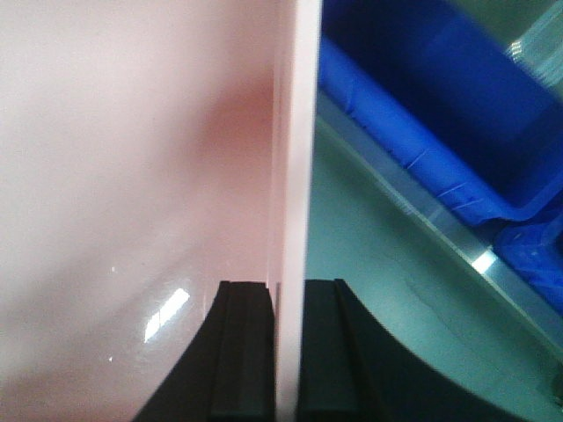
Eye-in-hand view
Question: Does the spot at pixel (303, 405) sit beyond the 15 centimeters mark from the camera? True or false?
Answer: false

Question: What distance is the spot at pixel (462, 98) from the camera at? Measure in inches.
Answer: 32.0 inches

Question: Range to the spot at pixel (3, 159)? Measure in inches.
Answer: 7.6 inches

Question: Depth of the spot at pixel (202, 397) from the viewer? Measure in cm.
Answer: 7.1 centimeters

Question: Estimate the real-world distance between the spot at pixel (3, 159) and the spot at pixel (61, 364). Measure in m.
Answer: 0.099 meters

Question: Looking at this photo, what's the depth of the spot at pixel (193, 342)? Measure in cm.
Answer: 8.6 centimeters

